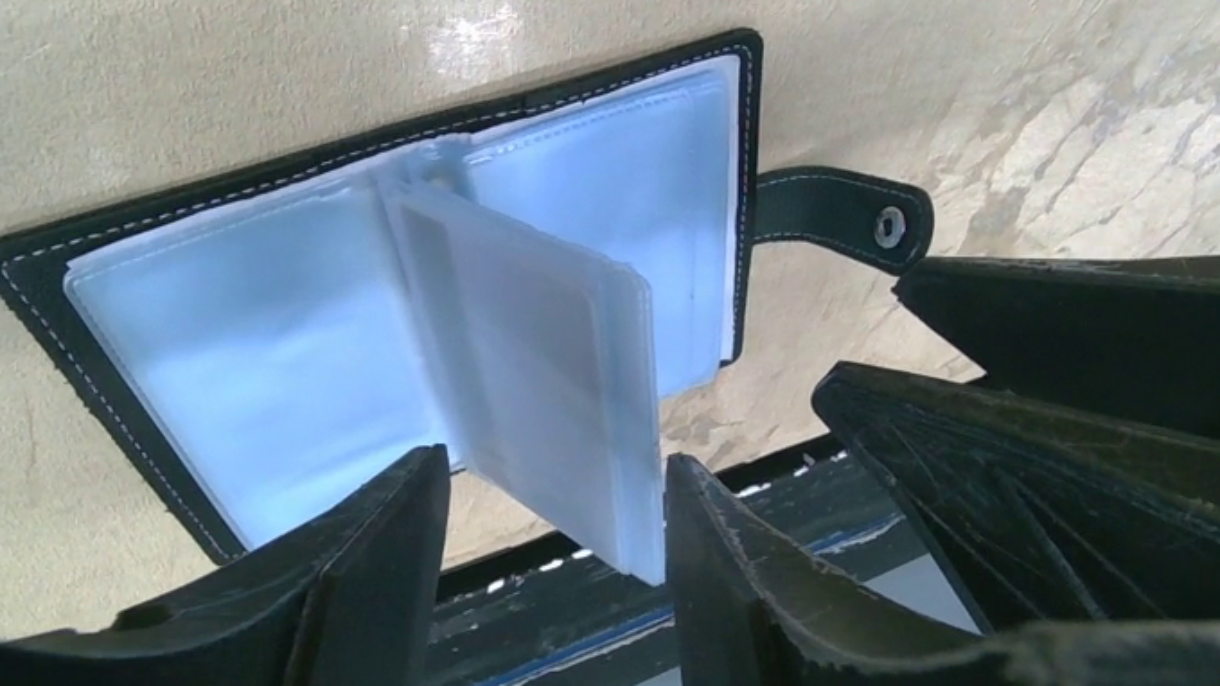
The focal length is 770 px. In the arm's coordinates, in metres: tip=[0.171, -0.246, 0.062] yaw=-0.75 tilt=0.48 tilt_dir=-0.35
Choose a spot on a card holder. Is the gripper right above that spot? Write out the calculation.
Card holder: at (284, 340)
Spot straight below the gripper: (528, 421)
Gap right in the picture ≈ -0.041 m
Gap up in the picture ≈ 0.010 m
Picture right, in the arm's axes = (cos(yaw), sin(yaw)) = (cos(-0.75), sin(-0.75)) = (0.732, -0.682)
Picture up, in the arm's axes = (-sin(yaw), cos(yaw)) = (0.682, 0.732)
Move = gap right × picture right + gap up × picture up = -0.041 × (0.732, -0.682) + 0.010 × (0.682, 0.732) = (-0.023, 0.035) m
Target = tip + move = (0.171, -0.246) + (-0.023, 0.035) = (0.148, -0.211) m
Distance to move = √((-0.023)² + 0.035²) = 0.042 m
Lined up (within 0.02 m)? 0.042 ≥ 0.02, so no
